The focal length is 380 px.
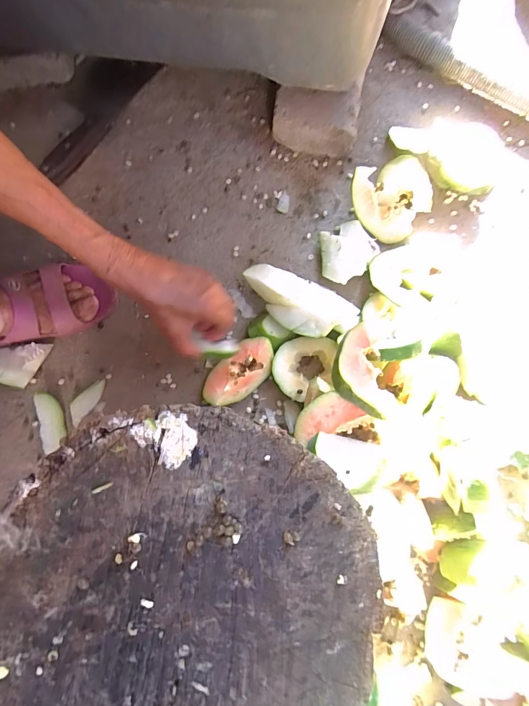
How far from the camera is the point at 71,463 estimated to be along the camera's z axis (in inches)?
8.97

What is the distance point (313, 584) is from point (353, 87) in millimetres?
538

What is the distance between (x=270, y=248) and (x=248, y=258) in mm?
32

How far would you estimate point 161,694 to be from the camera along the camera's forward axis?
0.210m

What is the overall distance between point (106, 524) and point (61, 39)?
1.621 ft

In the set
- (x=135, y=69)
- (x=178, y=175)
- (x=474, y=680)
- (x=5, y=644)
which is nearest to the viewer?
(x=5, y=644)

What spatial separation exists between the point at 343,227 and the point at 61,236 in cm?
32.4

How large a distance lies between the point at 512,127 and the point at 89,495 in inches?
26.86

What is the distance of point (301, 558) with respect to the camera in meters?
0.231

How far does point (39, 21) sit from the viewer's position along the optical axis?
39.3 centimetres

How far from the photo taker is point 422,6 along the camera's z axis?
0.573m

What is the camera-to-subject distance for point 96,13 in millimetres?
372

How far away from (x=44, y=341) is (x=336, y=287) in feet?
1.152

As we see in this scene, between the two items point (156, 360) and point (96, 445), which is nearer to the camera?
point (96, 445)

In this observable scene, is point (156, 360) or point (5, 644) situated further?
point (156, 360)

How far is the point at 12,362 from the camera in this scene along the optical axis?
431 mm

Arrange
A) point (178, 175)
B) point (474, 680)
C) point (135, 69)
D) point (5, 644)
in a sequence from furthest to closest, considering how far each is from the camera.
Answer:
point (135, 69) > point (178, 175) > point (474, 680) > point (5, 644)

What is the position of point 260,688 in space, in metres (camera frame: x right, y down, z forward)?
(-0.002, 0.189, 0.215)

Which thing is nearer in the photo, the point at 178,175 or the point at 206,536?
the point at 206,536

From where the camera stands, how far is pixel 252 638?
0.720 feet

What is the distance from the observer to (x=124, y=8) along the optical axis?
36.0 centimetres

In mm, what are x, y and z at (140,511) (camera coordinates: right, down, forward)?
(-74, 94, 227)

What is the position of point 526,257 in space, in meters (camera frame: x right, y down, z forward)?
(0.343, -0.125, 0.499)
